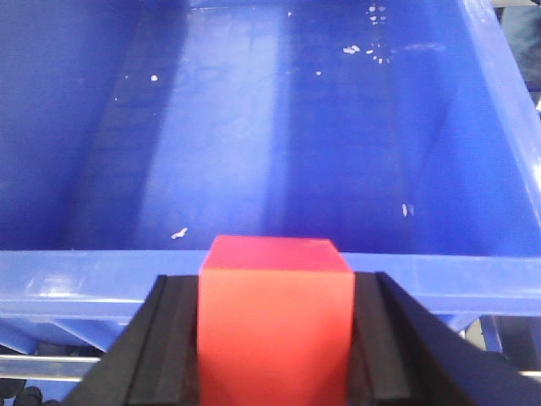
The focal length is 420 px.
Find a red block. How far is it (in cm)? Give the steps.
Pixel: (275, 317)
Edges: (198, 320), (351, 325)
Span in pixels = sqrt((351 - 198)^2 + (325 - 320)^2) = 153 px
Actual span ≈ 3.3 cm
Distance = focal length * actual span / span in pixels = 420 * 3.3 / 153 = 9.1 cm
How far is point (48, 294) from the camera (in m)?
0.166
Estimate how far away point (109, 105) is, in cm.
47.2
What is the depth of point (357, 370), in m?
0.086
